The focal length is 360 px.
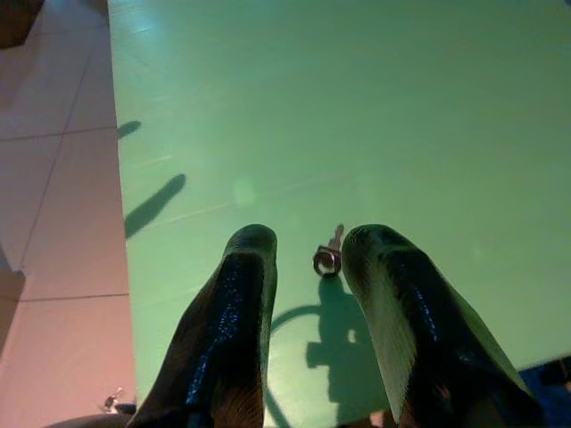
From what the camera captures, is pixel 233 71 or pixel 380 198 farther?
pixel 233 71

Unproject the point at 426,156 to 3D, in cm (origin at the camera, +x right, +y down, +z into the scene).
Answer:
(11.0, -4.1, 27.9)

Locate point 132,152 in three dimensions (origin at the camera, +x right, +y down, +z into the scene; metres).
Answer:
(-0.131, -0.049, 0.310)

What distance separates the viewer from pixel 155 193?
292mm

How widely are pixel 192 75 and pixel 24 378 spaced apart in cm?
80.4

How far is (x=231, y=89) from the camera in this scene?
1.086 ft

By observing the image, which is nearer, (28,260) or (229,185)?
(229,185)

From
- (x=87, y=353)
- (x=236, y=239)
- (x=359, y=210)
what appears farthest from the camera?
(x=87, y=353)

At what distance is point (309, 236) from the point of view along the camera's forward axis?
0.26 meters

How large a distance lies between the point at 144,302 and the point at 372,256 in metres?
0.22

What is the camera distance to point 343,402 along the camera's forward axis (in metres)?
0.22

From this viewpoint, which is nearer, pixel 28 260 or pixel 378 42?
pixel 378 42

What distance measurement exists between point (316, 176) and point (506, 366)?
0.23m

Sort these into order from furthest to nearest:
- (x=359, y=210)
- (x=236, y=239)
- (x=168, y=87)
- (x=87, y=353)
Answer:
(x=87, y=353), (x=168, y=87), (x=359, y=210), (x=236, y=239)

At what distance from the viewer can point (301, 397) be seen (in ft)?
0.72

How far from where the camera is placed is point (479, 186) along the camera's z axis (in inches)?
10.35

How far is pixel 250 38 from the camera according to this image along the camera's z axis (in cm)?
35.7

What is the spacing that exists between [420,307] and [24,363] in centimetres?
98.3

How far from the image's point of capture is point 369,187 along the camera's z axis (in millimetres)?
273

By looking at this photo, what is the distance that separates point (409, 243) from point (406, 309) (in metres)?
0.02

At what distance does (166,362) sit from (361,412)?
19.1cm

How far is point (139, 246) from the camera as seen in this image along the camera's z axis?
27.4cm

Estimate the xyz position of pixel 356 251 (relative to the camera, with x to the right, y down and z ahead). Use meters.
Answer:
(0.019, 0.011, 0.095)
